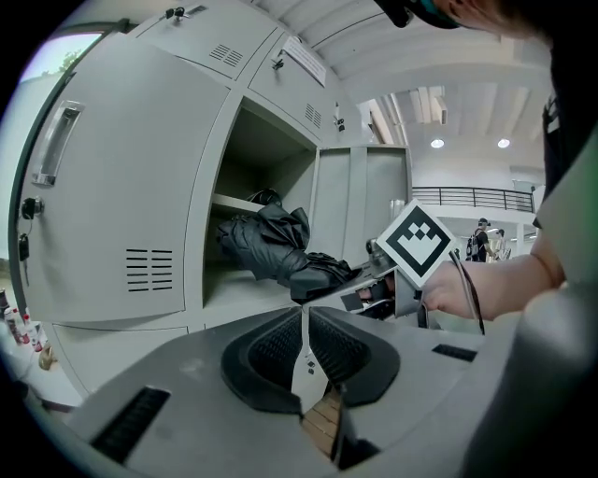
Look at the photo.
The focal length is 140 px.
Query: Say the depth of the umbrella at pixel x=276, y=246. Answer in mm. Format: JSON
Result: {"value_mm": 211}
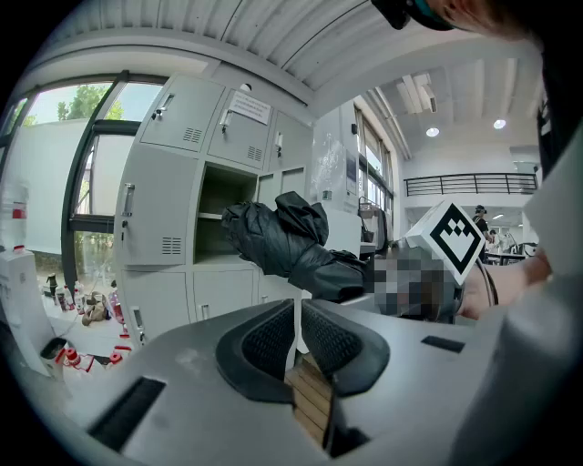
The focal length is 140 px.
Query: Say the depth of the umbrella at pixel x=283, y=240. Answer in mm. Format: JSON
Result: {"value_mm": 174}
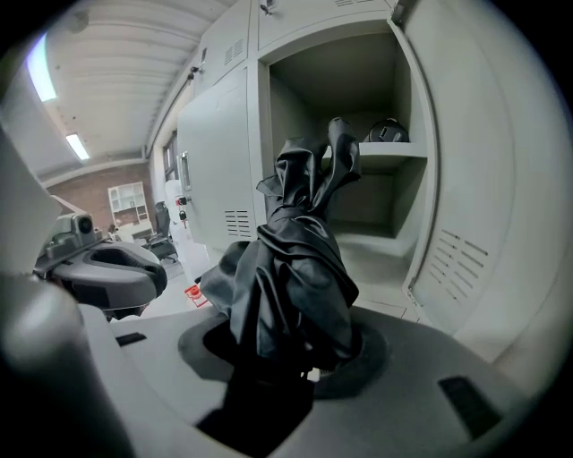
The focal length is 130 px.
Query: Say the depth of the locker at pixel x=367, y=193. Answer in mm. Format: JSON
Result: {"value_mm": 473}
